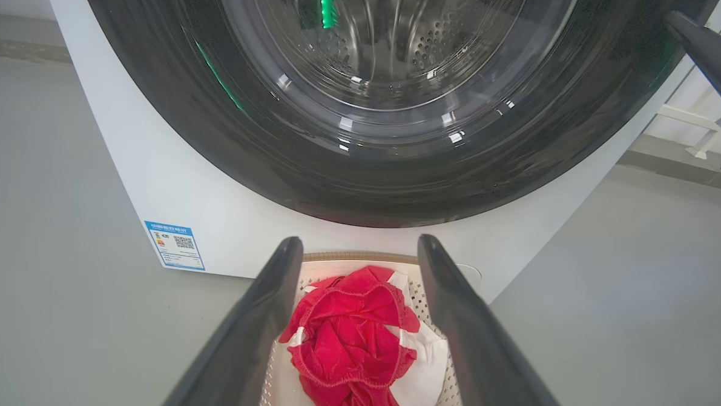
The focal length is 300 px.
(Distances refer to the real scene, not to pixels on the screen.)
measured distance the spot at pixel <534, 223> to the spot at pixel <85, 361>: 66 cm
d(the spot at pixel <223, 57>, the spot at pixel <450, 377>): 47 cm
nearest pick (the spot at pixel <664, 262>, the spot at pixel <450, 377>): the spot at pixel <450, 377>
the spot at pixel <85, 361> vs the spot at pixel <502, 305> closest: the spot at pixel <85, 361>
distance from camera to the spot at pixel <223, 57>: 26 cm
